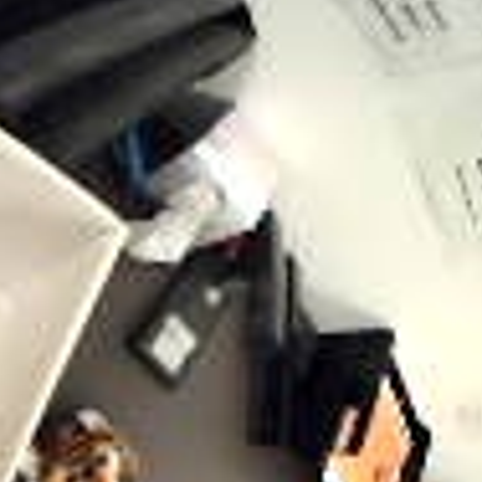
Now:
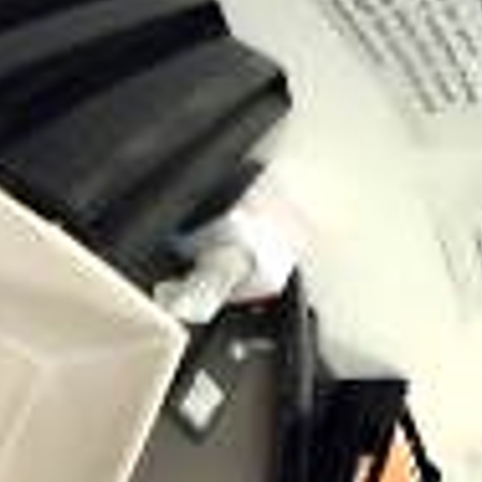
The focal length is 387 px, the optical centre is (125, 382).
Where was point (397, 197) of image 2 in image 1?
[372, 132]
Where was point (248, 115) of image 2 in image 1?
[207, 39]
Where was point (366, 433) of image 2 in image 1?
[350, 385]
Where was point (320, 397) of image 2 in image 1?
[301, 350]
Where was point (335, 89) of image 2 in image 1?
[300, 23]
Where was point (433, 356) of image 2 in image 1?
[418, 304]
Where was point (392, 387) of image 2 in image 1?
[376, 338]
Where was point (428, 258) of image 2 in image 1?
[407, 197]
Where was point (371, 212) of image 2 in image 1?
[346, 150]
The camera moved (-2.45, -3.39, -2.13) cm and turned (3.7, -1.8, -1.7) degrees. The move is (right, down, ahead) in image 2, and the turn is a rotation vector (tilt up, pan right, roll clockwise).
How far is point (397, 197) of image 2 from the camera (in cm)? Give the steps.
Match in image 1: (372, 132)
Lens distortion: too large to triangulate
Estimated depth ≈ 37.6 cm
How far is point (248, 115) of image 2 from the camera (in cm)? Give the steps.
Match in image 1: (207, 39)
Lens distortion: too large to triangulate
Estimated depth ≈ 29.2 cm
